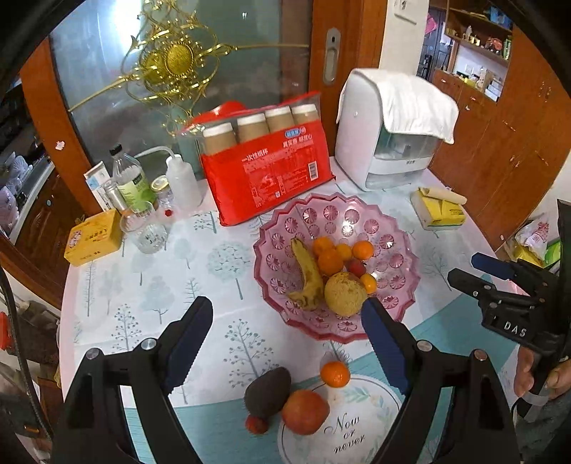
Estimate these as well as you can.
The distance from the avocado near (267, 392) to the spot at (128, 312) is 30.1 cm.
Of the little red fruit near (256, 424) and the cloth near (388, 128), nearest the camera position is the little red fruit.
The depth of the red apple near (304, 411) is 21.1 cm.
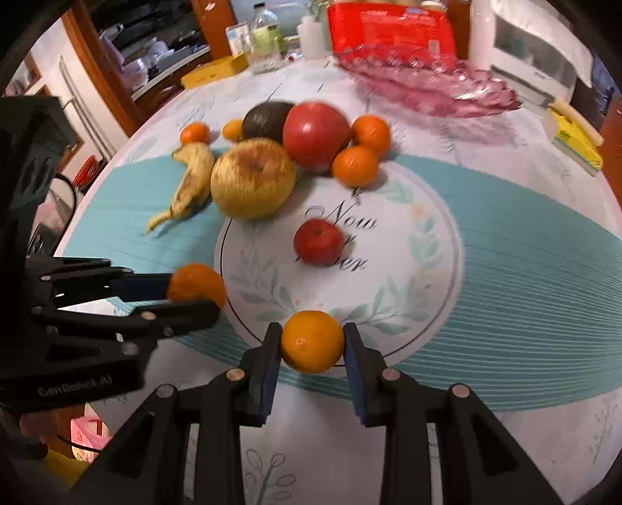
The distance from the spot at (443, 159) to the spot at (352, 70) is 14.1 cm.
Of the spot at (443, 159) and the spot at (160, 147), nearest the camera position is the spot at (443, 159).
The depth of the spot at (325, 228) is 15.4 cm.
